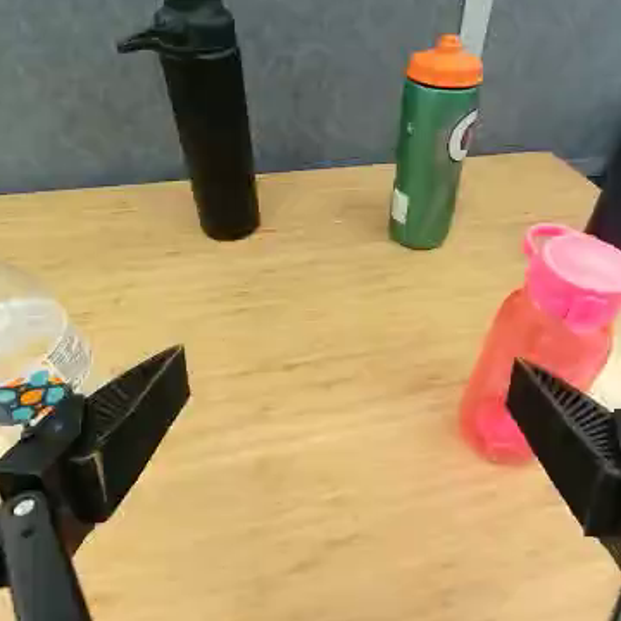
Q: Seen from the camera, does reaching the green bottle @ (444, 73) from its right put the hand between the pink-red bottle @ (556, 321) and the green bottle @ (444, 73)?
A. no
B. yes
A: B
Q: Looking from the camera, where would a wedge on the pink-red bottle @ (556, 321) stop it from drifting sideways into the tall black bottle @ (190, 33), left or right?
A. right
B. left
A: B
Q: If I poke the tall black bottle @ (190, 33) on its right side, will it slide toward the centre of the photo?
A. no
B. yes
A: A
Q: To crop the pink-red bottle @ (556, 321) out of the photo while keeping the green bottle @ (444, 73), which edge should you trim from: top or bottom?
A. top
B. bottom
A: B
Q: Assuming identical actual sizes, which would cover more pixels: the pink-red bottle @ (556, 321) or the green bottle @ (444, 73)?
A. the green bottle
B. the pink-red bottle
A: B
